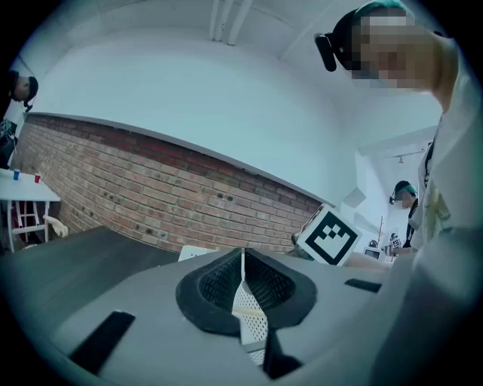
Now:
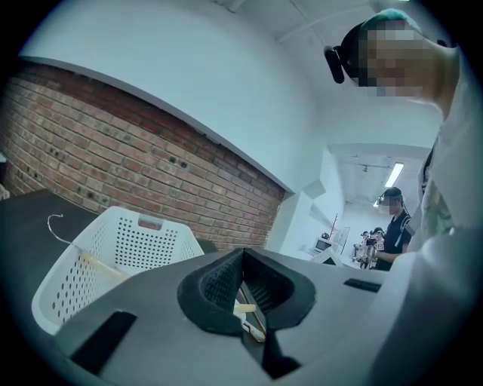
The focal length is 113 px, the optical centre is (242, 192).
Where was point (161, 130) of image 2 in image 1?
[206, 172]
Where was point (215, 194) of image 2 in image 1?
[260, 220]
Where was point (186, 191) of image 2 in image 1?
[235, 221]
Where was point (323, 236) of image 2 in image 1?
[371, 244]
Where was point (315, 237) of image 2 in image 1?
[363, 247]
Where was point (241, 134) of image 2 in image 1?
[275, 163]
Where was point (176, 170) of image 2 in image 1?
[224, 204]
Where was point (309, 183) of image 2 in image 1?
[348, 193]
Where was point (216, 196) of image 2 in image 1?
[261, 221]
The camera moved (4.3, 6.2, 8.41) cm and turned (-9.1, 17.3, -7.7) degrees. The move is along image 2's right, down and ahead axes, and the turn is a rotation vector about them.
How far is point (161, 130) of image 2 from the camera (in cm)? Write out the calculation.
Match in image 1: (206, 172)
Lens distortion: too large to triangulate
Estimated depth ≈ 51.7 cm
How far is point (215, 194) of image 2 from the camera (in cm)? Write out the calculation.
Match in image 1: (260, 220)
Lens distortion: small
Without the rotation = (260, 220) rotated by (9.1, -17.3, 7.7) degrees = (223, 201)
Parallax in x = 223 - 215 = 8 px, too small to triangulate
Estimated depth ≈ 78.5 cm
